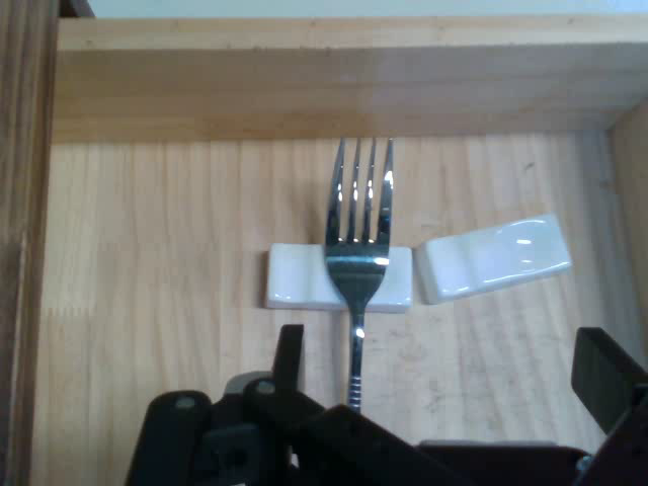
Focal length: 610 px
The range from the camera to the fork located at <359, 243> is 30 cm.
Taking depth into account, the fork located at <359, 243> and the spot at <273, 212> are 5 cm apart.
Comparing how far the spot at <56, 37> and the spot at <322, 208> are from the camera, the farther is the spot at <322, 208>.
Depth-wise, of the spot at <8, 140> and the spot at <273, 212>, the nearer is the spot at <8, 140>.
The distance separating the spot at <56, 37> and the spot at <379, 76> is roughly 14 cm.
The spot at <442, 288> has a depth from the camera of 31 cm.
